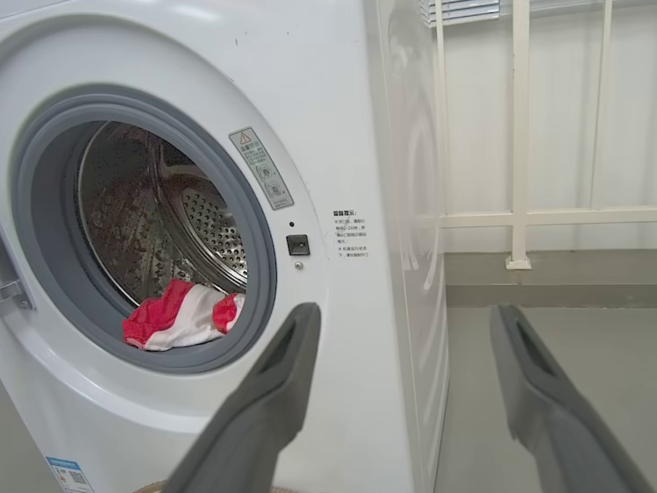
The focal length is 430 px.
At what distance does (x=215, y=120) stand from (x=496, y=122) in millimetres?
1043

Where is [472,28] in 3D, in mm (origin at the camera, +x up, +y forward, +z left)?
(614, 1211, -404)

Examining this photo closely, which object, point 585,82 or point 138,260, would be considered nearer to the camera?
point 138,260

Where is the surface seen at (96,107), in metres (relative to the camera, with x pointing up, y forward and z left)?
(0.138, 0.477, 0.230)

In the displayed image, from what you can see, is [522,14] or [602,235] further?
[602,235]

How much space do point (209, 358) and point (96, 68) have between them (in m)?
0.333

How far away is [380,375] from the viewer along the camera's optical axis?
455 millimetres

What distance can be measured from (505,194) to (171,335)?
1.069m

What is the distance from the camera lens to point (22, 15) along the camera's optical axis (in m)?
0.458

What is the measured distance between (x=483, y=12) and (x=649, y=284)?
0.886 meters

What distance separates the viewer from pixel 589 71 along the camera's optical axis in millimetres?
1142

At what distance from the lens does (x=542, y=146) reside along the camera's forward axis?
1243 millimetres

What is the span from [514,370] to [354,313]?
0.357 metres

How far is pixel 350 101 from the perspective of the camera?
0.372m

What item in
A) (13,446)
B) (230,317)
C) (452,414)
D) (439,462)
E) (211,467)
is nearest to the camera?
(211,467)

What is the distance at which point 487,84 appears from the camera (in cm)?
123.7

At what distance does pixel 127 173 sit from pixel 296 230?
0.538 metres

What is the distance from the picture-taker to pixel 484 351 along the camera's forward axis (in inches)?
40.20

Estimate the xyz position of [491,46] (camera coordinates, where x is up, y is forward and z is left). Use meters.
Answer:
(0.565, 1.206, -0.459)

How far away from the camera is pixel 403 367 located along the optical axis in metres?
0.454

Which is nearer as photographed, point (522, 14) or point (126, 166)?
point (126, 166)

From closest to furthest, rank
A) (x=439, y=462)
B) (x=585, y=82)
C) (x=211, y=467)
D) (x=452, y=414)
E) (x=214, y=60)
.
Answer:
(x=211, y=467) → (x=214, y=60) → (x=439, y=462) → (x=452, y=414) → (x=585, y=82)

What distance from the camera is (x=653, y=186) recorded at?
115.1cm
